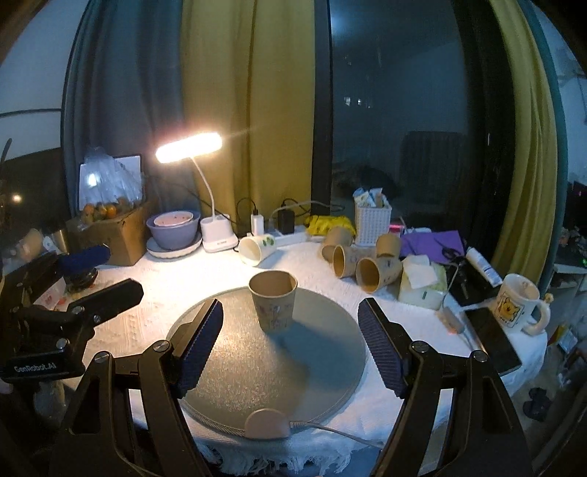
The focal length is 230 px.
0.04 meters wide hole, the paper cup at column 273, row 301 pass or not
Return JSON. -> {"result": false}
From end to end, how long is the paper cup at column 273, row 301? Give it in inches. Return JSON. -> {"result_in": 3.7}
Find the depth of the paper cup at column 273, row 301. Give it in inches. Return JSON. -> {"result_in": 11.7}
